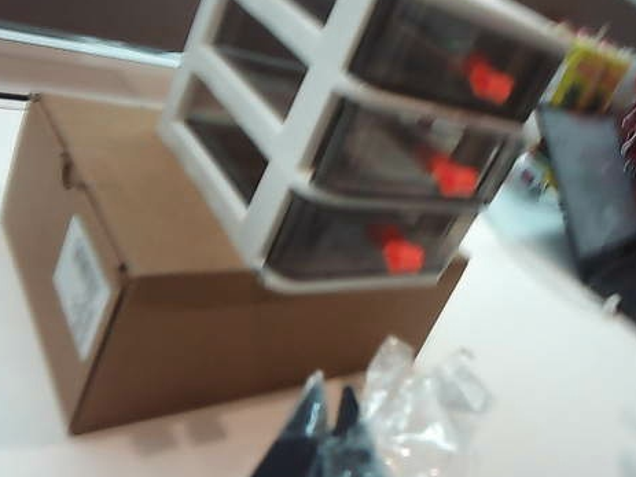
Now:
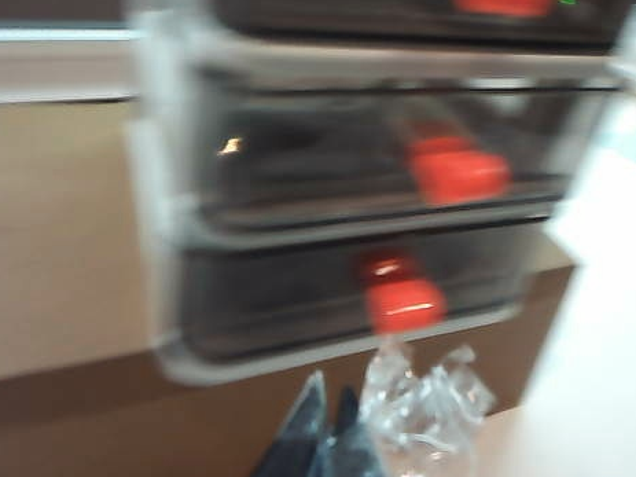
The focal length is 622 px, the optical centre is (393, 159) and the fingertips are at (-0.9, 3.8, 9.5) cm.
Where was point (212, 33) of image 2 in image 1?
[353, 81]
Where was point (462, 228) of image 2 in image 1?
[433, 216]
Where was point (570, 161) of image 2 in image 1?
[490, 184]
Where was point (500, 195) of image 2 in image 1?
[470, 194]
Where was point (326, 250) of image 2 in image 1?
[372, 215]
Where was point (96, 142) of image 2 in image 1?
[139, 133]
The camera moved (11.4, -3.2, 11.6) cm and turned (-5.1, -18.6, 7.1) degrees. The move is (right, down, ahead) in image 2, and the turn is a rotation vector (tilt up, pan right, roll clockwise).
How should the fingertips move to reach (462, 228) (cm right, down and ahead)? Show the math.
Same point in image 1: (433, 216)
Lens distortion: small
Corrected for the turn = (433, 216) rotated by (5.1, 18.6, -7.1) degrees = (651, 143)
Parallax in x = 651 - 462 = 189 px
Pixels from centre = 651 - 393 = 258 px
Depth = (focal length * move right - pixels from centre * move ahead) / parallax = (622 * 11.4 - 258 * 11.6) / 189 = (7090.8 - 2992.8) / 189 = 4098 / 189 = 21.7 cm
Right of the camera = (x - centre x) * depth / focal length = (462 - 393) * 21.7 / 622 = 2.4 cm
Down from the camera = (y - centre y) * depth / focal length = (228 - 159) * 21.7 / 622 = 2.4 cm
Offset = (right, down, depth) - fingertips = (2.4, 2.4, 21.7) - (-0.9, 3.8, 9.5) = (3.3, -1.4, 12.2) cm
If I closed now, would that point be between the fingertips? no
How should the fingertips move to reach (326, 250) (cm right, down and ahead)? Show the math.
Same point in image 1: (372, 215)
Lens distortion: small
Corrected for the turn = (372, 215) rotated by (5.1, 18.6, -7.1) degrees = (582, 150)
Parallax in x = 582 - 326 = 256 px
Pixels from centre = 582 - 393 = 189 px
Depth = (focal length * move right - pixels from centre * move ahead) / parallax = (622 * 11.4 - 189 * 11.6) / 256 = (7090.8 - 2192.4) / 256 = 4898.4 / 256 = 19.1 cm
Right of the camera = (x - centre x) * depth / focal length = (326 - 393) * 19.1 / 622 = -2.1 cm
Down from the camera = (y - centre y) * depth / focal length = (250 - 159) * 19.1 / 622 = 2.8 cm
Offset = (right, down, depth) - fingertips = (-2.1, 2.8, 19.1) - (-0.9, 3.8, 9.5) = (-1.2, -1.0, 9.6) cm
If I closed now, would that point be between the fingertips? no
